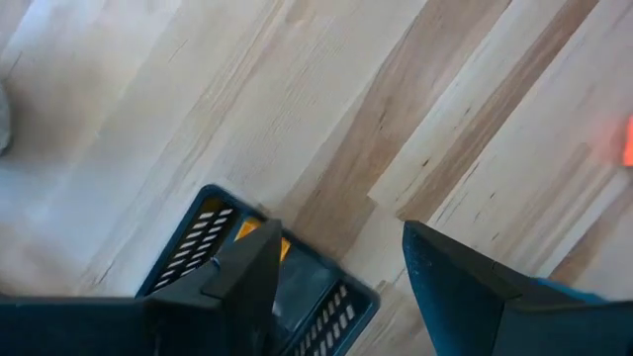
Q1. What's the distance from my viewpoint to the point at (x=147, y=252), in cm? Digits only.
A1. 23.2

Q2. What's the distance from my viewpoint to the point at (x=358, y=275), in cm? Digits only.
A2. 22.4

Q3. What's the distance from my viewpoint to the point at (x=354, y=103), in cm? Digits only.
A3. 21.5

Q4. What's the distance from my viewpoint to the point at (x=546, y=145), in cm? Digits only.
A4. 21.0

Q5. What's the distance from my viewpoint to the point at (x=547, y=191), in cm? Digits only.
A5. 21.2

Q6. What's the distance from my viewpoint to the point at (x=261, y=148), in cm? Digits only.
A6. 22.1

